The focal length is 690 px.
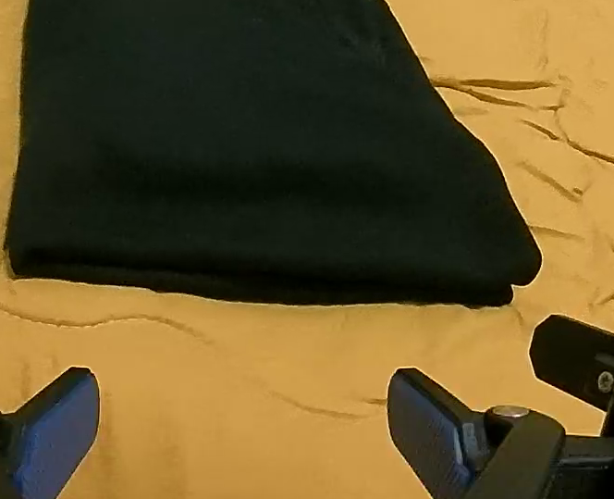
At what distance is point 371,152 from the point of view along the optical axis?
0.376 meters

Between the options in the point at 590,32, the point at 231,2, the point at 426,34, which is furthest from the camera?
the point at 590,32

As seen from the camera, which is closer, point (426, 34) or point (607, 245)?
point (607, 245)

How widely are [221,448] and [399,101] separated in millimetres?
257

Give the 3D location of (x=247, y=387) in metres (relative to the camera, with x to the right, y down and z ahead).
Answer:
(-0.023, 0.055, 0.273)

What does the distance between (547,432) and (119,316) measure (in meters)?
0.205

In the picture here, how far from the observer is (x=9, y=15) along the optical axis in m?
0.390

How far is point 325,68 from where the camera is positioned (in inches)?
16.85

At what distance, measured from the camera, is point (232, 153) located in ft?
1.099

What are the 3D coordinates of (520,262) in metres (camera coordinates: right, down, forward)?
(0.118, 0.008, 0.371)

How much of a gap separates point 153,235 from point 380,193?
129 millimetres

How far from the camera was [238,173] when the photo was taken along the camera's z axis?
32.7cm

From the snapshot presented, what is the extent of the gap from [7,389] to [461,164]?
0.921 ft

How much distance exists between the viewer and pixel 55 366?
245 millimetres

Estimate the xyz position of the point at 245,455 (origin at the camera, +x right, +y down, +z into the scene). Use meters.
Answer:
(-0.022, 0.078, 0.253)

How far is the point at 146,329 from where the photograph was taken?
0.272 m

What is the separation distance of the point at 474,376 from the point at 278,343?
0.342ft

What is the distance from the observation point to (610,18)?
2.674 feet

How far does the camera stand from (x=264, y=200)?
0.329 m

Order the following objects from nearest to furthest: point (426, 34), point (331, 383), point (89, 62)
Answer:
point (331, 383)
point (89, 62)
point (426, 34)

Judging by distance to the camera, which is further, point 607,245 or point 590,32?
point 590,32

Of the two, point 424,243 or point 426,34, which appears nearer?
point 424,243

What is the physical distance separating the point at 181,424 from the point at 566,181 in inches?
14.85
